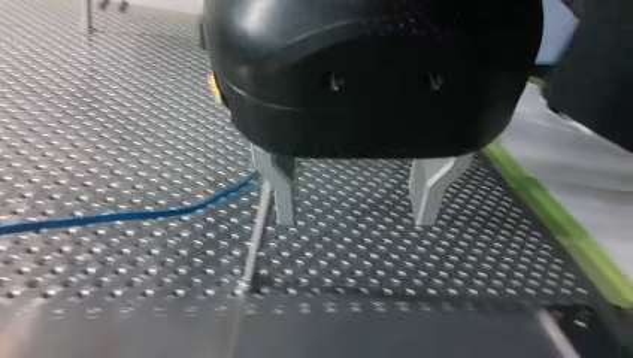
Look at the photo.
viewer distance to pixel (342,239) = 40.7 cm
depth order pixel (481,267) vs pixel (456,206) - farther = pixel (456,206)
pixel (617,97) distance to camera = 83.7 cm
depth at pixel (588,208) = 56.4 cm
